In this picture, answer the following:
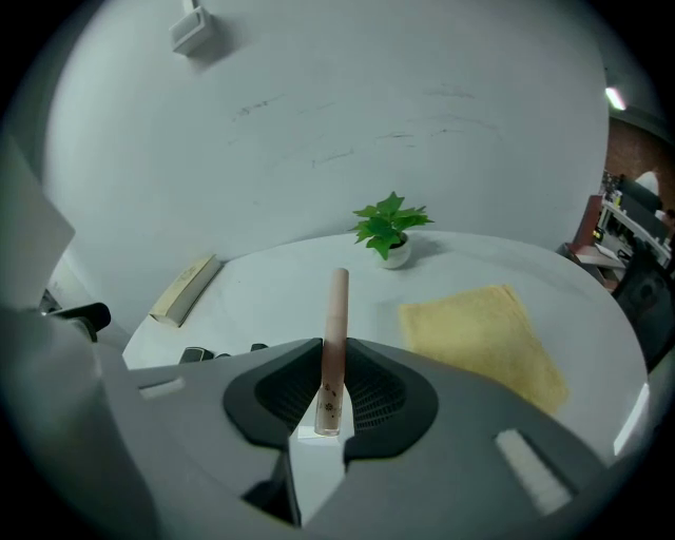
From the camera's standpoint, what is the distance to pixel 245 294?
0.292 metres

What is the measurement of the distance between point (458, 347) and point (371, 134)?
0.374m

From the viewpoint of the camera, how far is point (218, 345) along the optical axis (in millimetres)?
210

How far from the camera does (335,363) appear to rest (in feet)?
0.336

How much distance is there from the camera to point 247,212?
350 millimetres

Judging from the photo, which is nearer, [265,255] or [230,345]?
[230,345]

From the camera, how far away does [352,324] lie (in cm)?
19.2

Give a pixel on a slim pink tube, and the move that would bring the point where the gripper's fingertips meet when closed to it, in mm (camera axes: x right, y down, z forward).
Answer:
(334, 338), offset (5, 0, 4)

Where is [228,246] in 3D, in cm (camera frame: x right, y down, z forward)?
(-31.5, -5.6, 40.5)

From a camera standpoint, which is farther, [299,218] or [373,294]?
[299,218]

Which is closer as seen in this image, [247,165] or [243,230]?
[247,165]

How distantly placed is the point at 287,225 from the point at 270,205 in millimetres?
63

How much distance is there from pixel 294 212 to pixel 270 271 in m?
0.148

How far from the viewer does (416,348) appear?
0.146m

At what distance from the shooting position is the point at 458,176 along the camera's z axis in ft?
1.006

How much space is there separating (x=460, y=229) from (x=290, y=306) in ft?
1.619

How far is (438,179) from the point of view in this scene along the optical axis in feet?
1.034

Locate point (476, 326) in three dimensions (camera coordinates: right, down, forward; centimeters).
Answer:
(15.1, 6.6, 13.4)
